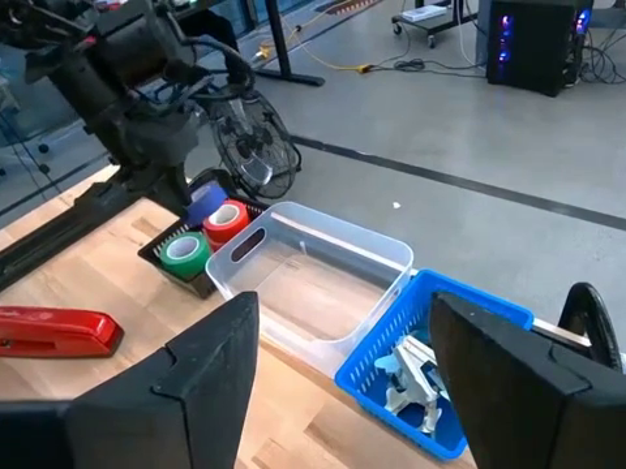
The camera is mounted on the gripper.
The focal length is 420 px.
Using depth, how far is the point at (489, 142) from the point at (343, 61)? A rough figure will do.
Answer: about 6 ft
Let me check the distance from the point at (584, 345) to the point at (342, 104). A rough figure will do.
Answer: about 9 ft
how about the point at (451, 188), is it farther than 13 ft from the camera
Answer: no
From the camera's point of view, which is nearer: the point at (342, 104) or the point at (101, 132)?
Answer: the point at (101, 132)
